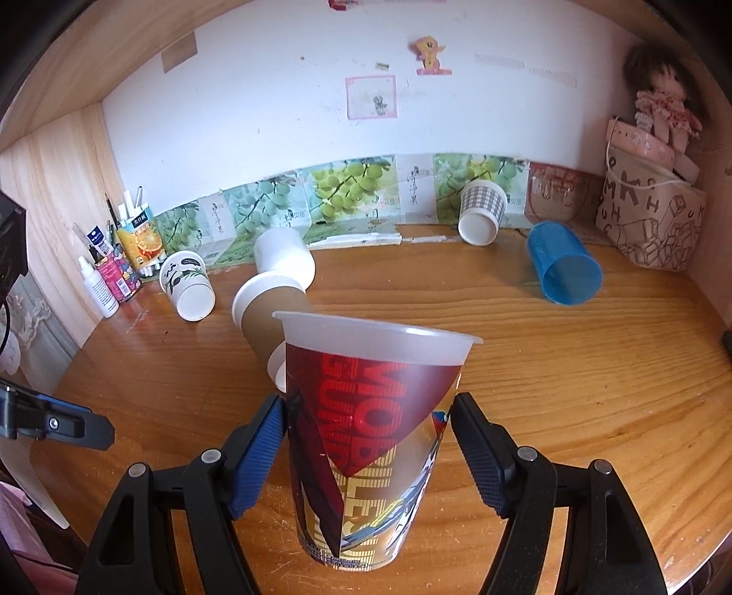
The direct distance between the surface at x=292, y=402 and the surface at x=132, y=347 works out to 36.1 cm.
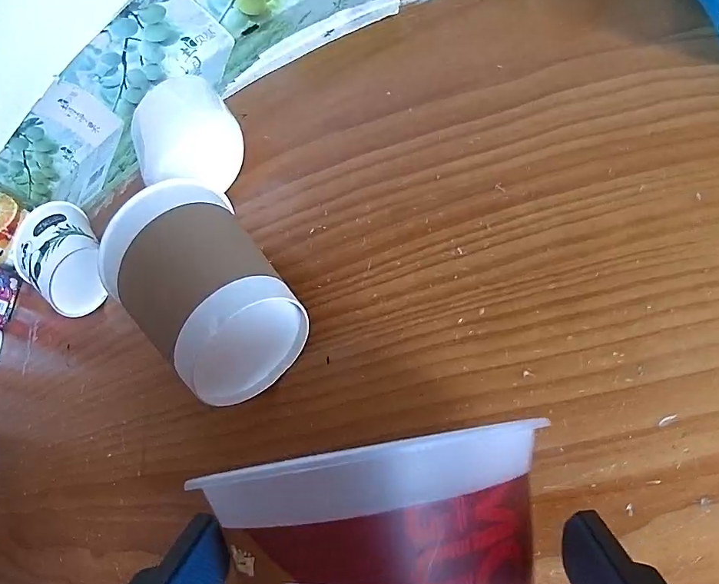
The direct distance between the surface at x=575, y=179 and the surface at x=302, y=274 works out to 12.3 cm.
